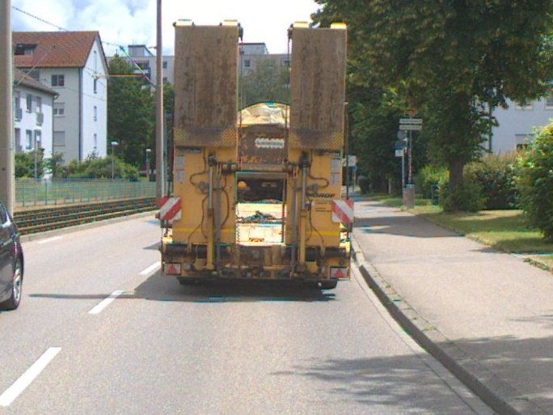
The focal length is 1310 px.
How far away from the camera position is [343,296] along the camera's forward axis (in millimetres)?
17132

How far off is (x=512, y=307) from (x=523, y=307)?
0.43ft

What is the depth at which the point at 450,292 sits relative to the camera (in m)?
16.3

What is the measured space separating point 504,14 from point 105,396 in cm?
3705

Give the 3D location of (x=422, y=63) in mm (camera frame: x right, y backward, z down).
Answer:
(4870, -43624, -4577)

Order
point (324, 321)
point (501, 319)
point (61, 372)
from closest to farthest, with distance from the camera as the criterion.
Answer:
point (61, 372)
point (501, 319)
point (324, 321)

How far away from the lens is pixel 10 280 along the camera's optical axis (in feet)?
47.3

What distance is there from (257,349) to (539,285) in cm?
619

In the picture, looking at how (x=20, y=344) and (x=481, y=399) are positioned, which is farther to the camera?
(x=20, y=344)

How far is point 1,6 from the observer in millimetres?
30168

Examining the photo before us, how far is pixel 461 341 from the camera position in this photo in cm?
1179

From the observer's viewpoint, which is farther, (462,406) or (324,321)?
(324,321)

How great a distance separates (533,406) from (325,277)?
8493 mm

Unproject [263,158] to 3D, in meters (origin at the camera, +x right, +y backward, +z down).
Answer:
(-0.27, -27.88, -1.01)

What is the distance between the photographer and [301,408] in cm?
891

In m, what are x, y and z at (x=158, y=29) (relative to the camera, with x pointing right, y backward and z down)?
(-5.33, -59.02, -7.70)

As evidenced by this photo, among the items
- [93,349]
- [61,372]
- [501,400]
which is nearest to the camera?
[501,400]

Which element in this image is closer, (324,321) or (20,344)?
(20,344)

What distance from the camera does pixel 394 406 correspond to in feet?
29.6

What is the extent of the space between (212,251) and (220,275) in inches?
15.4

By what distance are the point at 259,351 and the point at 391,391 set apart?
7.48ft

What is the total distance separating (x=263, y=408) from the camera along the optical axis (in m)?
8.82

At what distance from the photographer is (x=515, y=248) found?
2501cm
